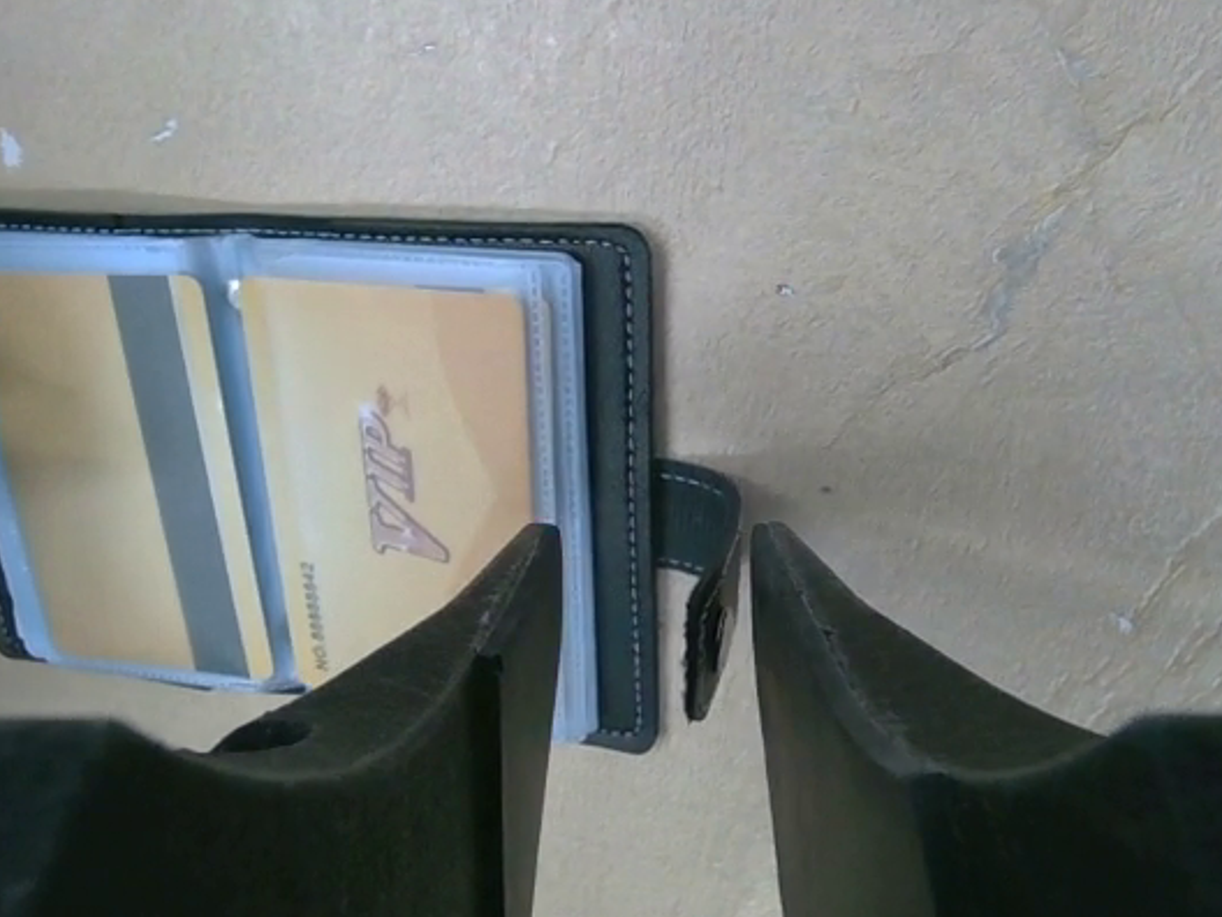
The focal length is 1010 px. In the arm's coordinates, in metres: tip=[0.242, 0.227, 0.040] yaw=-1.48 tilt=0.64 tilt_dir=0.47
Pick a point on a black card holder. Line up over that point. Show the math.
Black card holder: pixel (663, 503)
Going straight down, the gripper lands at: (702, 476)
Offset right in the picture ≈ -0.007 m
Offset up in the picture ≈ -0.005 m
Picture right, in the arm's axes = (cos(yaw), sin(yaw)) = (cos(-1.48), sin(-1.48)) = (0.091, -0.996)
Picture up, in the arm's axes = (-sin(yaw), cos(yaw)) = (0.996, 0.091)
Move = offset right · picture right + offset up · picture up = -0.007 · (0.091, -0.996) + (-0.005) · (0.996, 0.091) = (-0.006, 0.007) m
Target = tip + move = (0.242, 0.227) + (-0.006, 0.007) = (0.236, 0.234) m
Distance to move = √((-0.006)² + 0.007²) = 0.009 m
Lined up already (within 0.02 m)? 0.009 < 0.02, so yes
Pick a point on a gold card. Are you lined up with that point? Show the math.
Gold card: pixel (389, 364)
Going straight down, the gripper lands at: (702, 476)
Offset right in the picture ≈ -0.054 m
Offset up in the picture ≈ 0.019 m
Picture right, in the arm's axes = (cos(yaw), sin(yaw)) = (cos(-1.48), sin(-1.48)) = (0.091, -0.996)
Picture up, in the arm's axes = (-sin(yaw), cos(yaw)) = (0.996, 0.091)
Move = offset right · picture right + offset up · picture up = -0.054 · (0.091, -0.996) + 0.019 · (0.996, 0.091) = (0.014, 0.056) m
Target = tip + move = (0.242, 0.227) + (0.014, 0.056) = (0.256, 0.283) m
Distance to move = √(0.014² + 0.056²) = 0.058 m
Lined up (within 0.02 m)? 0.058 ≥ 0.02, so no
